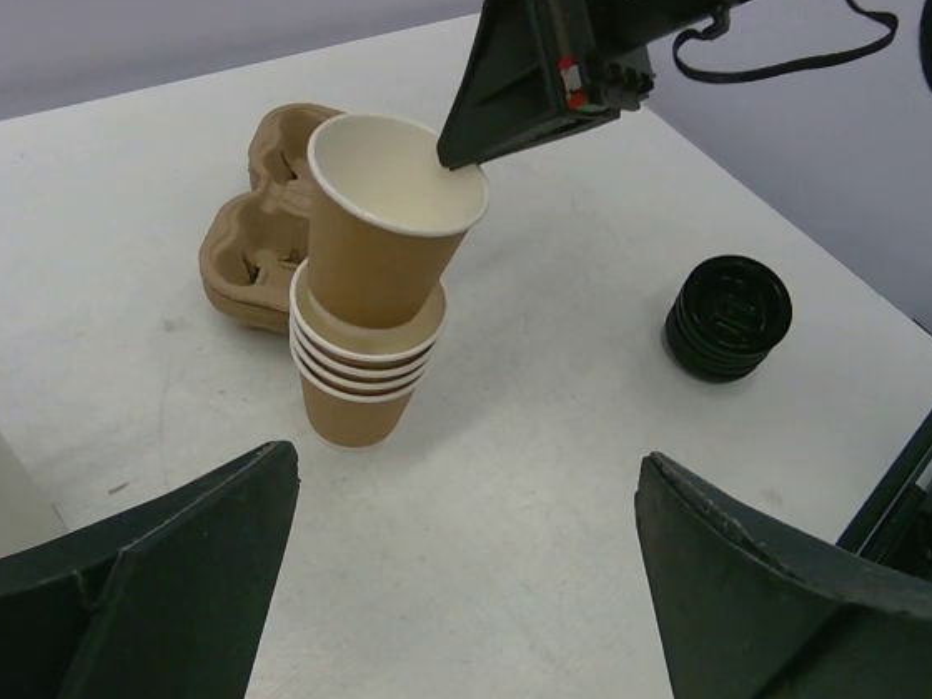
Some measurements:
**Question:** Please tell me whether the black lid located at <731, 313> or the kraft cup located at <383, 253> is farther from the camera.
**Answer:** The black lid.

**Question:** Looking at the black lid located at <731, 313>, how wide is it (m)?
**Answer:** 0.087 m.

